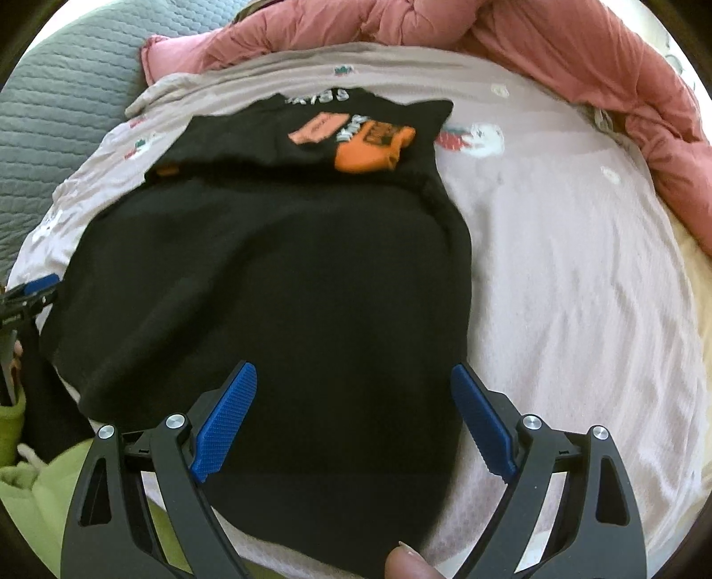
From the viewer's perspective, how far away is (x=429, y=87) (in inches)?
12.54

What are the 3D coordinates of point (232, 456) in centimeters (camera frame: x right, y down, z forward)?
(-5.9, 7.9, 10.5)

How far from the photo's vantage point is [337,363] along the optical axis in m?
0.12

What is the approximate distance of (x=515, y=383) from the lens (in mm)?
121

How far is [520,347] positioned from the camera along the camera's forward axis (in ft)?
0.43

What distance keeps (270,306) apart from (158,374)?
8.2 centimetres

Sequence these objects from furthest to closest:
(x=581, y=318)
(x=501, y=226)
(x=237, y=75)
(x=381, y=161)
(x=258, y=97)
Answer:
1. (x=237, y=75)
2. (x=258, y=97)
3. (x=381, y=161)
4. (x=501, y=226)
5. (x=581, y=318)

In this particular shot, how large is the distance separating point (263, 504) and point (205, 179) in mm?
271

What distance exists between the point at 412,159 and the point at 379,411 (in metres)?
0.20

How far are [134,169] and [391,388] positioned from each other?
49.8 centimetres

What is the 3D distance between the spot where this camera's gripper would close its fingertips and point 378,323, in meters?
0.03

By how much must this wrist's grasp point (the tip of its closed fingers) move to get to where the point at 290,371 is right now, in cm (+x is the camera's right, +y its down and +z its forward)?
(-3.1, 0.0, -0.7)

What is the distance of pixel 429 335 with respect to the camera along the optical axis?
0.13 metres

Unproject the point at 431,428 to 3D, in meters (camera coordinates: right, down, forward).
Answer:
(0.034, 0.060, 0.108)

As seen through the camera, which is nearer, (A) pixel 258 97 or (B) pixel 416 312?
(B) pixel 416 312

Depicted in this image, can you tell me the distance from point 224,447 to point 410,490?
0.261ft

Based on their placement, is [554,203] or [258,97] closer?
[554,203]

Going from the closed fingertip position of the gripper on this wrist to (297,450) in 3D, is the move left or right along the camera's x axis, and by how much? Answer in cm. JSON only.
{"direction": "left", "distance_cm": 2.6}

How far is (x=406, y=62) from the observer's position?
386 mm

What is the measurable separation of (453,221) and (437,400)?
116mm

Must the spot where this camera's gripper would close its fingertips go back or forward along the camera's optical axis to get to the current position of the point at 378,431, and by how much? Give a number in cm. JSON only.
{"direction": "back", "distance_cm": 2.0}

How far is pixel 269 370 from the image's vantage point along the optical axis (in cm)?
12.3

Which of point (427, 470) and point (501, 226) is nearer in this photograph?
point (427, 470)

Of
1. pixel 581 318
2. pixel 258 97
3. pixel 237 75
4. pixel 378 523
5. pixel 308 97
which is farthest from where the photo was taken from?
pixel 237 75

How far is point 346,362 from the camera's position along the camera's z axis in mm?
124

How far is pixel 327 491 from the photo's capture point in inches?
3.81

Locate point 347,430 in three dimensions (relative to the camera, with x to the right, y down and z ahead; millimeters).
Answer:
(-3, 61, 110)
